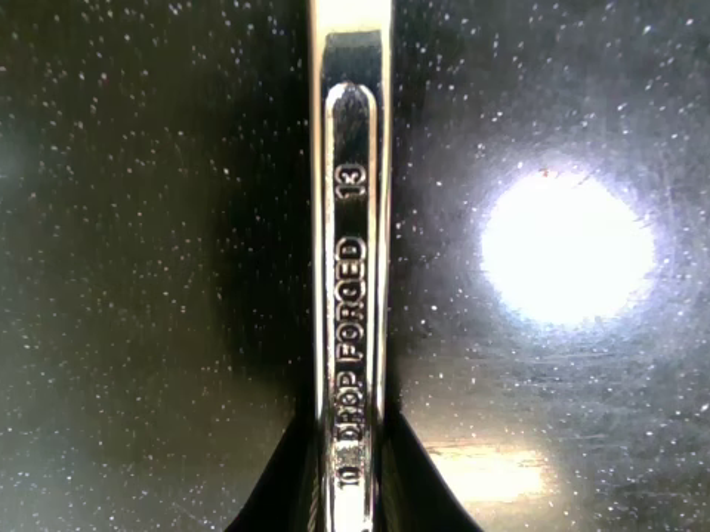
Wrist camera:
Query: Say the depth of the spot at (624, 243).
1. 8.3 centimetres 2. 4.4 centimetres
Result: 1. 8.3 centimetres
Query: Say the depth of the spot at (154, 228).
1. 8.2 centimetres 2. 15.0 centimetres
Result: 1. 8.2 centimetres
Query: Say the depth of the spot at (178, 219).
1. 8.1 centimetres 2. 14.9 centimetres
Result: 1. 8.1 centimetres
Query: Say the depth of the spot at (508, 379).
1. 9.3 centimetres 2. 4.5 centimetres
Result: 1. 9.3 centimetres
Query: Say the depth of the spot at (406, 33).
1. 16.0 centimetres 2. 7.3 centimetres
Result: 2. 7.3 centimetres
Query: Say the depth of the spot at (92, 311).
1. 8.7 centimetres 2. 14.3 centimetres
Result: 1. 8.7 centimetres
